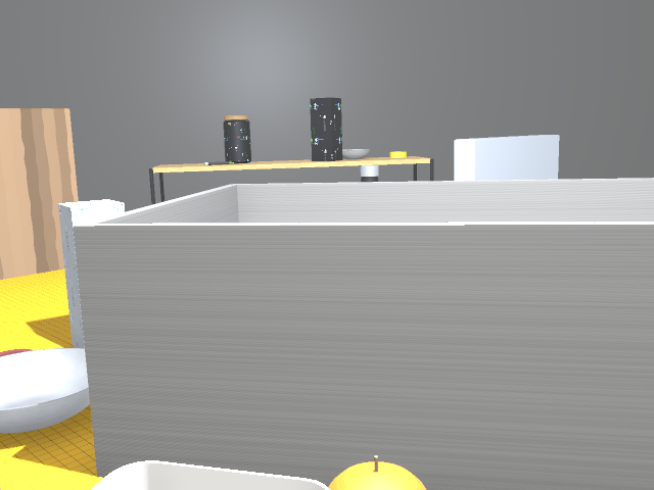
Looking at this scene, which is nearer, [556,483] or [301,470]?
[556,483]

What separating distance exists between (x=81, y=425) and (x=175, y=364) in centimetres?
20.5

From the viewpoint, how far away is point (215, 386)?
526 millimetres

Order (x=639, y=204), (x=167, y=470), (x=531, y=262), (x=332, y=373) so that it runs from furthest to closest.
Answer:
(x=639, y=204), (x=332, y=373), (x=531, y=262), (x=167, y=470)

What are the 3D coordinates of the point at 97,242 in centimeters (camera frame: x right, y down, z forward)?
(-18.5, -0.2, 52.2)

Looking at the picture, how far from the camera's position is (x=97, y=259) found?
525 millimetres

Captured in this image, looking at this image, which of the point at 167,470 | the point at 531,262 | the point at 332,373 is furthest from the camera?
the point at 332,373

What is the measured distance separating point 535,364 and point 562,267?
7.5 centimetres

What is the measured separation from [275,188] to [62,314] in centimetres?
46.0

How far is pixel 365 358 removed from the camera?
50.0cm

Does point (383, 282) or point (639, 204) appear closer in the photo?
point (383, 282)

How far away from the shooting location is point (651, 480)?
0.48 meters

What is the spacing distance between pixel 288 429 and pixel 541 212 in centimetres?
47.4

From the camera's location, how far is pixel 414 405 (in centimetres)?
49.9

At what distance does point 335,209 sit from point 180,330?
39.5 centimetres

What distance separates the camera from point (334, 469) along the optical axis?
1.708 ft

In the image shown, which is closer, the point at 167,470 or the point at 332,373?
the point at 167,470

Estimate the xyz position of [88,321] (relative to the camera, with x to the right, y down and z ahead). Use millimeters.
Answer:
(-197, 63, 536)

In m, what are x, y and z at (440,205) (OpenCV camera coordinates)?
(0.150, -0.052, 0.852)

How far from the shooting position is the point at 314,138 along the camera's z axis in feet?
6.67

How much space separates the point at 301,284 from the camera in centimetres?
49.8

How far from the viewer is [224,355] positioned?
20.47 inches

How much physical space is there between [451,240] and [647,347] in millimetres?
158
